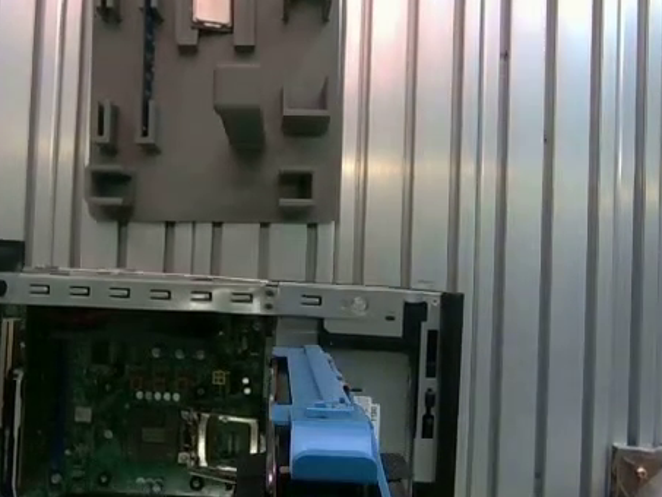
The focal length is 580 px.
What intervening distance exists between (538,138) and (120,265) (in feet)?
1.22

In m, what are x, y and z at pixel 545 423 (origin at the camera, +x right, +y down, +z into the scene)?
(0.181, 0.148, 0.504)

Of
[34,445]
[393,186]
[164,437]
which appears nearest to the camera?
[34,445]

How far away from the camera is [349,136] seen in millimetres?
498

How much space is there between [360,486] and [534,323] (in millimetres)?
414

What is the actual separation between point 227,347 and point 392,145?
218 mm

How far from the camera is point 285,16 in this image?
484mm

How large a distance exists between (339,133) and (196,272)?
0.552 feet

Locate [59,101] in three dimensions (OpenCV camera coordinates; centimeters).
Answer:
(-23.2, -12.5, 47.6)

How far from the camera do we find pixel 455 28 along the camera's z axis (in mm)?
512

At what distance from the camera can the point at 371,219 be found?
19.54 inches

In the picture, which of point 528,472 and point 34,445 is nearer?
point 34,445

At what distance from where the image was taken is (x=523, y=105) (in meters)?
0.51

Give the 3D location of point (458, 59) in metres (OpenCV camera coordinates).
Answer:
(0.108, -0.163, 0.511)

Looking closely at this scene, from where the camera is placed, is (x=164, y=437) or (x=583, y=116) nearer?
(x=164, y=437)

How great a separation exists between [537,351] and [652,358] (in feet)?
0.33

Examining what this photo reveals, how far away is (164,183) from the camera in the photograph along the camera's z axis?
472 mm

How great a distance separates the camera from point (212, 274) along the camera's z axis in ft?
1.58

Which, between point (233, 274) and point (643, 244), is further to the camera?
point (643, 244)

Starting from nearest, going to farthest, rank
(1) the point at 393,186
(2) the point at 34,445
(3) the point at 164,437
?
(2) the point at 34,445, (3) the point at 164,437, (1) the point at 393,186

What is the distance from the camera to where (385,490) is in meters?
0.12

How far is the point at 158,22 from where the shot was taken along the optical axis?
0.47m

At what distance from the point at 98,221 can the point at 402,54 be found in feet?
0.97
